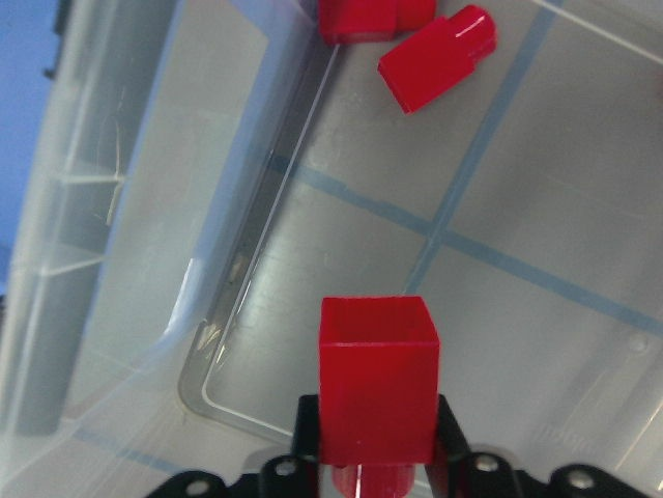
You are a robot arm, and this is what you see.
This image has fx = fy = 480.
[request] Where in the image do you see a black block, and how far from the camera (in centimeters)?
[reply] Not in this picture
